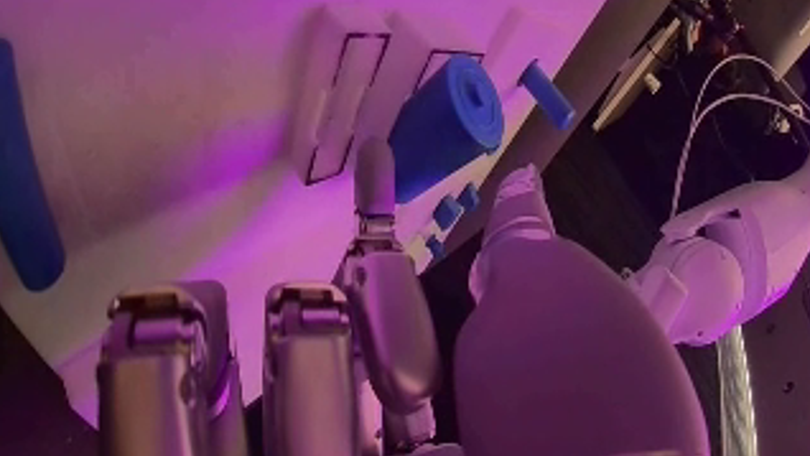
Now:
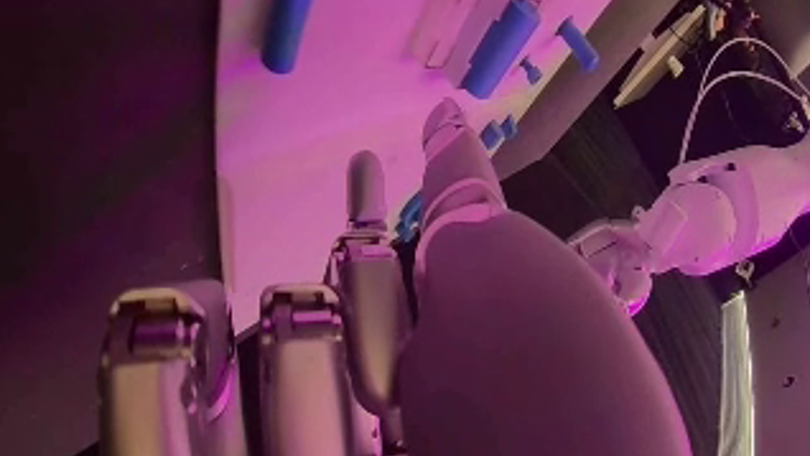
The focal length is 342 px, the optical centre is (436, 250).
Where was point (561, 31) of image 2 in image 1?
[524, 80]
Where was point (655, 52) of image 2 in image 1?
[632, 72]
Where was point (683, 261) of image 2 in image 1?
[686, 337]
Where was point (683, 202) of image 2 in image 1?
[684, 272]
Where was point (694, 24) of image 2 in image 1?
[669, 38]
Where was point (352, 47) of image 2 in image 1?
[181, 188]
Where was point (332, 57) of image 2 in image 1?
[153, 210]
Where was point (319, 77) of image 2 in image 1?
[146, 237]
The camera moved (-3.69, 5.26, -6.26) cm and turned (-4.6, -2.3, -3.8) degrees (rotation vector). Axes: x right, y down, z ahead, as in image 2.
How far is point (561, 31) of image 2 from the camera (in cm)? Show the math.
In image 1: (524, 80)
Lens distortion: too large to triangulate
Depth ≈ 28.1 cm
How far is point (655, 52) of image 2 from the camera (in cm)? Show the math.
In image 1: (632, 72)
Lens distortion: too large to triangulate
Depth ≈ 143.6 cm
